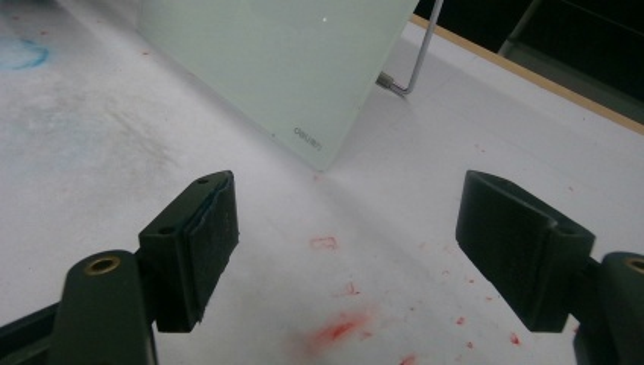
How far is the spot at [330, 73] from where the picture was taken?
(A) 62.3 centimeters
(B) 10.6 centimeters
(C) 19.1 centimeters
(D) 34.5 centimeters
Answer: C
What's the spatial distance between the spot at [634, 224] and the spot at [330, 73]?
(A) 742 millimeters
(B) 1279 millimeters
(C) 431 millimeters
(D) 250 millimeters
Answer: D
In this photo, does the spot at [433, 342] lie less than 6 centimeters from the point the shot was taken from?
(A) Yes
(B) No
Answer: B
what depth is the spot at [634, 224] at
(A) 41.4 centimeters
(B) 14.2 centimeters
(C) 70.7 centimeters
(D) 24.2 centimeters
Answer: D
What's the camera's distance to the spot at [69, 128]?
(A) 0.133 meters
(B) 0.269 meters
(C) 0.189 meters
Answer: C
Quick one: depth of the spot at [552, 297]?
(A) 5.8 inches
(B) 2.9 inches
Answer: B
